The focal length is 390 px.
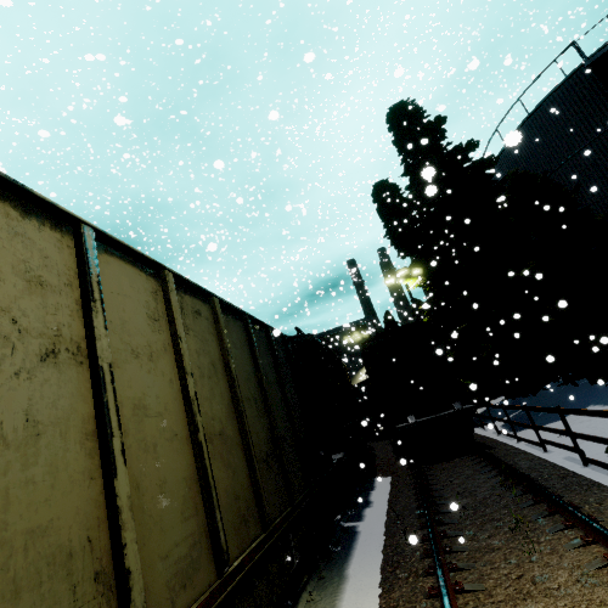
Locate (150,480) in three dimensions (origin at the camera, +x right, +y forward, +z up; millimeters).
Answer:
(-1123, 2769, -1281)

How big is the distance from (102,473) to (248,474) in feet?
7.61

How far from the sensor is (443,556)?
237 inches

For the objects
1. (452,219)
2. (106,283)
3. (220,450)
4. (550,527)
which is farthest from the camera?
(452,219)

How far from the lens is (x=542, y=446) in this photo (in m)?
11.6

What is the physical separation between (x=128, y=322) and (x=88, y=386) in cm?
77

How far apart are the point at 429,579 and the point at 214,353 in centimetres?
435

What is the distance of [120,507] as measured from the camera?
7.59 ft

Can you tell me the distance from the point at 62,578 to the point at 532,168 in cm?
2364

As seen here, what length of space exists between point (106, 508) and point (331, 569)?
5.82 metres

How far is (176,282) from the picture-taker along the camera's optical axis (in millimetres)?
4302

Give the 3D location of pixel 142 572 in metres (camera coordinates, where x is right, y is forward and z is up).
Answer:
(-1.03, 2.42, -1.69)

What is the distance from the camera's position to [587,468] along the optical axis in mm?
9029

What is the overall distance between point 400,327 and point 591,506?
33.1ft

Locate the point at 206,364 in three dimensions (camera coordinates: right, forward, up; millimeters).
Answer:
(-1114, 4317, -677)

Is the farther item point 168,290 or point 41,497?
point 168,290

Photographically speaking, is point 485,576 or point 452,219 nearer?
point 485,576

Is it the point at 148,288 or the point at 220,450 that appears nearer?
the point at 148,288

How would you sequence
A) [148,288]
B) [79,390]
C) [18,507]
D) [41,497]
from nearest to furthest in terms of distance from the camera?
[18,507] → [41,497] → [79,390] → [148,288]

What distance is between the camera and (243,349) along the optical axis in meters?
5.72

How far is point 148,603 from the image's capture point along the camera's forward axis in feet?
7.81

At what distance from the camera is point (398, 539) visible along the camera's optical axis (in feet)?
24.9

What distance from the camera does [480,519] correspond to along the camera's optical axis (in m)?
7.31
